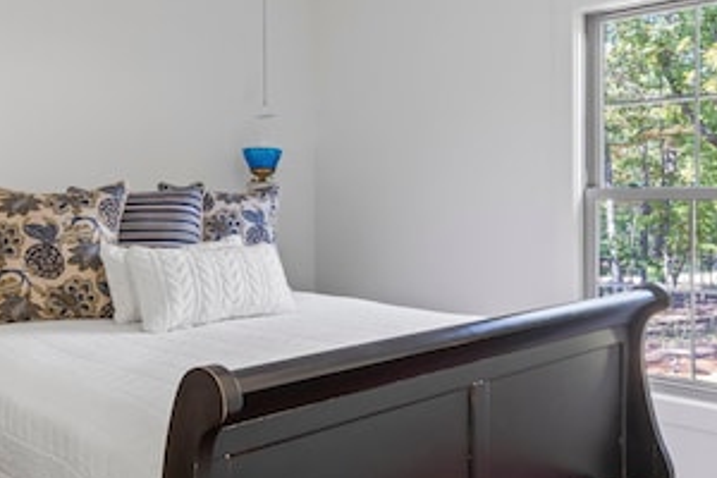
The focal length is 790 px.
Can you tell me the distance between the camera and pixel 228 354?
2063mm

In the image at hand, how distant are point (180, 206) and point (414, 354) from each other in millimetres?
1520

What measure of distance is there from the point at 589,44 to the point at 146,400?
94.5 inches

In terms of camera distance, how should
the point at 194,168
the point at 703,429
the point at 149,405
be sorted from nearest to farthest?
the point at 149,405 < the point at 703,429 < the point at 194,168

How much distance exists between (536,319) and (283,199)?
2.40m

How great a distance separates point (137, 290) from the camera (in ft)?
8.04

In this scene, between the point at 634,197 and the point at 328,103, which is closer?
the point at 634,197

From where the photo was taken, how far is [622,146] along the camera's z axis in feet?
10.7

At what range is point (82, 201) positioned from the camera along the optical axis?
2679 mm

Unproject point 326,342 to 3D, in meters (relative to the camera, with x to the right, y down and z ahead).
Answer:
(-0.09, 0.28, 2.21)

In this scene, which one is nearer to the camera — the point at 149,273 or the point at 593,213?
the point at 149,273

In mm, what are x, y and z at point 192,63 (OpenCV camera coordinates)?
(-792, -835, 3678)

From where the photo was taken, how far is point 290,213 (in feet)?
13.7

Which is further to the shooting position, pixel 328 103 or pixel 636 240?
pixel 328 103

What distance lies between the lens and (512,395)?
1948 millimetres

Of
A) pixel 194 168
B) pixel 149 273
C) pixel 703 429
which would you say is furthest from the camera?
pixel 194 168

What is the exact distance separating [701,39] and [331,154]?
1.87 metres

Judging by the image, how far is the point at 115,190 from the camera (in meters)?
2.80

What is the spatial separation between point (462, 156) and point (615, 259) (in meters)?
0.79

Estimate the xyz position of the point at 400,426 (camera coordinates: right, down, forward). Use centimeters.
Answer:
(8, 38, 166)

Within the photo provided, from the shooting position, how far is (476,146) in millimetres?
3541

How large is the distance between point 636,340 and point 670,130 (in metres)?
1.11

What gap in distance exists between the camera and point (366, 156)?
4.01 meters
